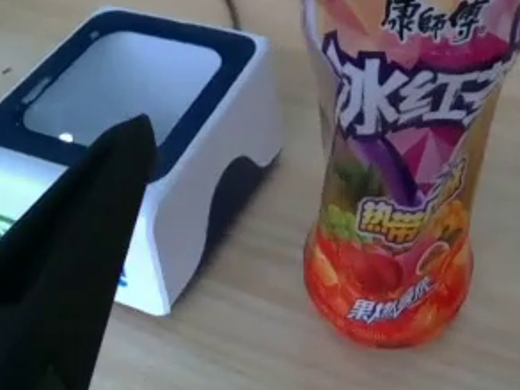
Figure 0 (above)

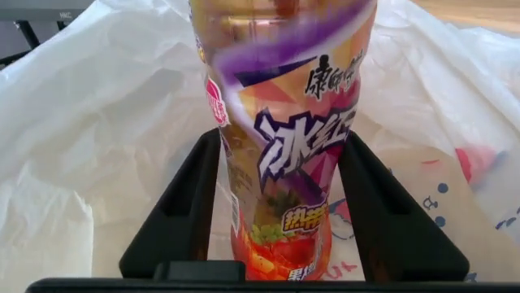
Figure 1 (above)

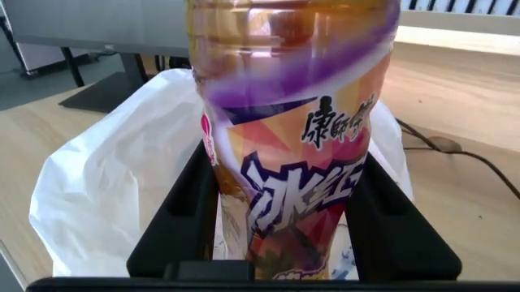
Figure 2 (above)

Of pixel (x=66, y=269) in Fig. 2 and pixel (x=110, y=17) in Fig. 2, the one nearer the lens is pixel (x=66, y=269) in Fig. 2.
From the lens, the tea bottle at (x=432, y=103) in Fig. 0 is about 0.129 m away.
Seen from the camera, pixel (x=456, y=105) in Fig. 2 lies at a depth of 0.383 m.
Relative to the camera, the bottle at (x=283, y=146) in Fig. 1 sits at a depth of 0.086 m.
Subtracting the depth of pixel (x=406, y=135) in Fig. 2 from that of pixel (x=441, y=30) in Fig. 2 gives -0.132 m.
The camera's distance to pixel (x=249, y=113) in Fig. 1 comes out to 0.080 m.
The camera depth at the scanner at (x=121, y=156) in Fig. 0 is 0.110 m.
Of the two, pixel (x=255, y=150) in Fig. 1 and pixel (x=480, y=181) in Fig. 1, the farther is pixel (x=480, y=181) in Fig. 1.
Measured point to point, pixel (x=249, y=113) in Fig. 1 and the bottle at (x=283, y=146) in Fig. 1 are 0.016 m apart.
